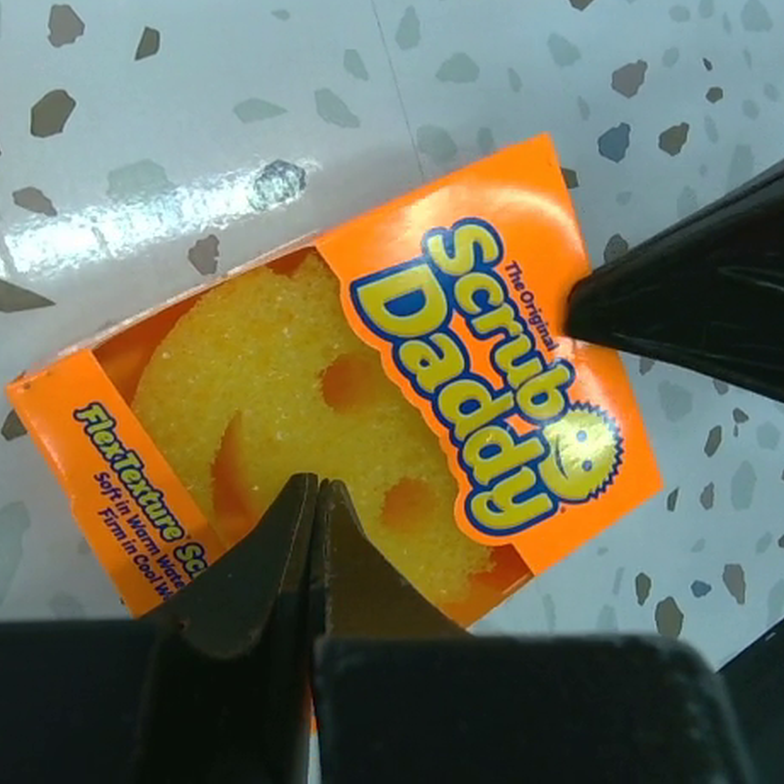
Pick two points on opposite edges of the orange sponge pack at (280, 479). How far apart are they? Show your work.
Actual size ≈ 12.1 cm
Opposite edges: (102, 561), (580, 343)
Apparent size = √((580 − 102)² + (561 − 343)²) = 525 px
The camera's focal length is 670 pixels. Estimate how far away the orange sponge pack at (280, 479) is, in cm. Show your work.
Depth = focal length × actual size ÷ apparent size = 670 × 12.1 ÷ 525 = 15.4 cm
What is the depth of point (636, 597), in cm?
25.4
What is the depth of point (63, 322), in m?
0.17
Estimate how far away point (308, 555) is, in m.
0.10
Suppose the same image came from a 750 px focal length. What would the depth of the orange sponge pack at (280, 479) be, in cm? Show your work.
Depth = focal length × actual size ÷ apparent size = 750 × 12.1 ÷ 525 = 17.3 cm
